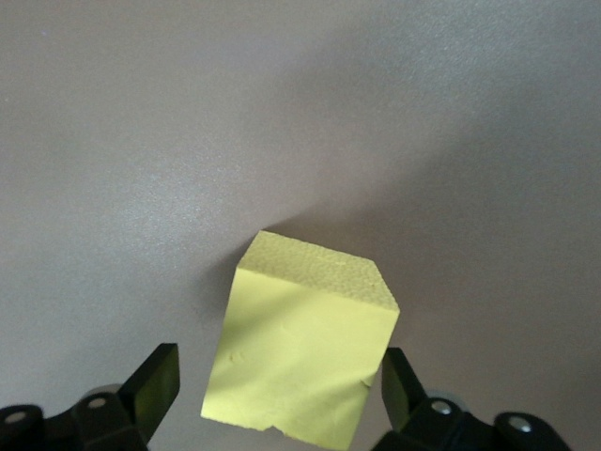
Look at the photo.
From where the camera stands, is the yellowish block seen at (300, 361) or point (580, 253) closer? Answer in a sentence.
Of point (580, 253) and the yellowish block seen at (300, 361), the one nearer the lens is the yellowish block seen at (300, 361).
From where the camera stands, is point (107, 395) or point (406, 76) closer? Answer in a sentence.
Of point (406, 76) and point (107, 395), the one nearer the lens is point (107, 395).
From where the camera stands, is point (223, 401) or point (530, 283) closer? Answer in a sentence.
Of point (530, 283) and point (223, 401), the one nearer the lens is point (223, 401).
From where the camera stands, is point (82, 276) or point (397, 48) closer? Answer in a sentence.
Of point (397, 48) and point (82, 276), the one nearer the lens is point (397, 48).
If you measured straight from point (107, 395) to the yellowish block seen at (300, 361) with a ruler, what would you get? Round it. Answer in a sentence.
The distance of point (107, 395) from the yellowish block seen at (300, 361) is about 6 cm.
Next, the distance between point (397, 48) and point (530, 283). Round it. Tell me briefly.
The Euclidean distance from point (397, 48) to point (530, 283) measures 13 cm.
